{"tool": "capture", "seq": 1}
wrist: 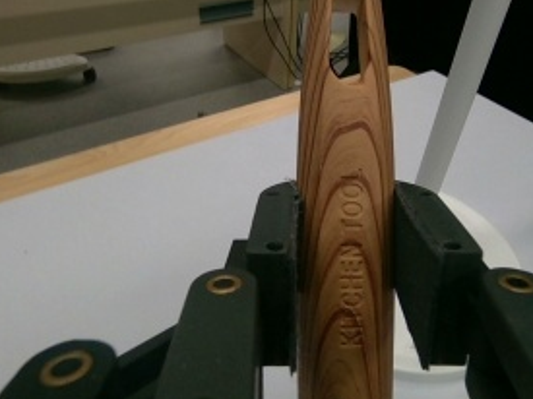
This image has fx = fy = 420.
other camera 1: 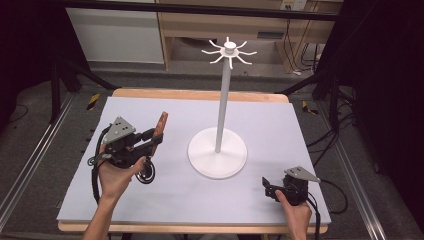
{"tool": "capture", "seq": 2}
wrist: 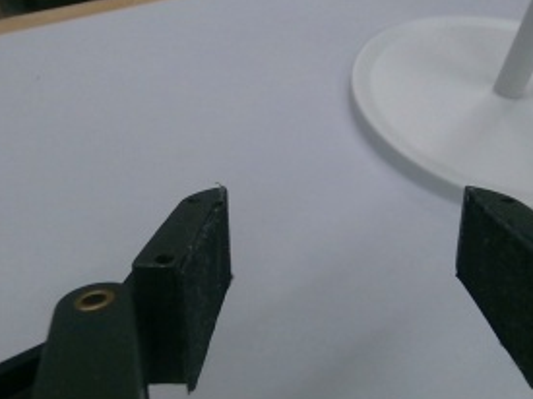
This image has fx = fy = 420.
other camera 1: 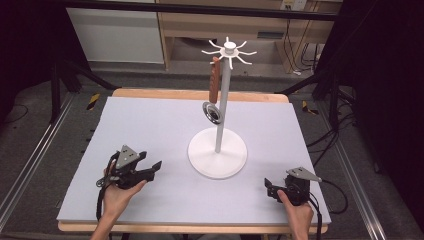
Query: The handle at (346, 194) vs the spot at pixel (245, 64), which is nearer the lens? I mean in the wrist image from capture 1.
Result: the handle at (346, 194)
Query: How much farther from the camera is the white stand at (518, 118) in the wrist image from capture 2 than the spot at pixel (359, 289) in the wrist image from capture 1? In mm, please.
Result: 162 millimetres
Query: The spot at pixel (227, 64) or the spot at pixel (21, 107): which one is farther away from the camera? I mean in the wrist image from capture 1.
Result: the spot at pixel (227, 64)
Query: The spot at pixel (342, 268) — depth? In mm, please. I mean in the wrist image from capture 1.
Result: 92 millimetres
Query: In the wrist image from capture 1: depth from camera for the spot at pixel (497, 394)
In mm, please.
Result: 65 millimetres
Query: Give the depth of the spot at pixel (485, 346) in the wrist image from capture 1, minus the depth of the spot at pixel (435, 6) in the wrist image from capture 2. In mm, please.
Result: -295 millimetres
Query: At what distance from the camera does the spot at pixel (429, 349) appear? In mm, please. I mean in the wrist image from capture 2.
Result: 165 millimetres
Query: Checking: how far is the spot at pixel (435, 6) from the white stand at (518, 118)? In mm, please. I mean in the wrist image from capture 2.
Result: 166 millimetres
